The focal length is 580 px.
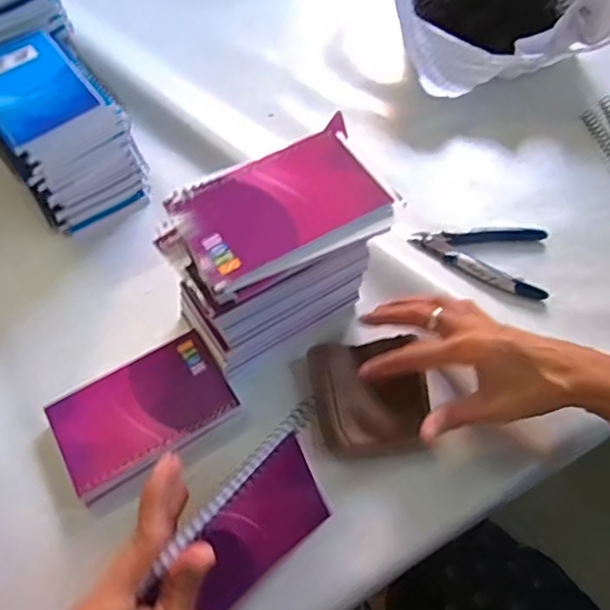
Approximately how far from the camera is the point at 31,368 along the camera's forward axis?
0.494 m

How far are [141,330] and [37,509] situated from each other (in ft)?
0.529

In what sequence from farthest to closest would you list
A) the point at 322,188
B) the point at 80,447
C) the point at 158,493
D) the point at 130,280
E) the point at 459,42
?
1. the point at 459,42
2. the point at 130,280
3. the point at 80,447
4. the point at 322,188
5. the point at 158,493

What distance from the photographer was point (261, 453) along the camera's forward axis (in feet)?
1.184

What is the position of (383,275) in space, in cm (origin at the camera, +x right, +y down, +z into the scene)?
(6.9, -2.6, 50.9)

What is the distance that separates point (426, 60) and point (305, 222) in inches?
13.18

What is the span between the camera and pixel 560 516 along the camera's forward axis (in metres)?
0.624

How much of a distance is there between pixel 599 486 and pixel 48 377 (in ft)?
1.815

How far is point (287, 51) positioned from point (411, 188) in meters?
0.271

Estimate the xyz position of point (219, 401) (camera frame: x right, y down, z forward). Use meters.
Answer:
(-0.066, 0.075, 0.447)

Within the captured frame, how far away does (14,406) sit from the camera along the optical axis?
1.545ft

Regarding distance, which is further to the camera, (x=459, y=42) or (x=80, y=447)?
(x=459, y=42)

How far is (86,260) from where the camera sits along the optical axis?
563mm

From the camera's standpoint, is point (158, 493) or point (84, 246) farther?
point (84, 246)

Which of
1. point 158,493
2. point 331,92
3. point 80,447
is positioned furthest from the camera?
point 331,92

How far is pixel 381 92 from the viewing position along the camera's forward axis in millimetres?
647

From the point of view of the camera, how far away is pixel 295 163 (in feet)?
1.275

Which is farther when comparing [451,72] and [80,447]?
[451,72]

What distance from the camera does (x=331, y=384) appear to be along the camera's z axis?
445 mm

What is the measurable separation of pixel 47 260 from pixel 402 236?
0.346 m

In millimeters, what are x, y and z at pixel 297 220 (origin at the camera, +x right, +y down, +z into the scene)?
(-5, -54, 370)

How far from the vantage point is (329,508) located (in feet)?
1.345

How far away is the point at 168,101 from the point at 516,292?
0.418 meters
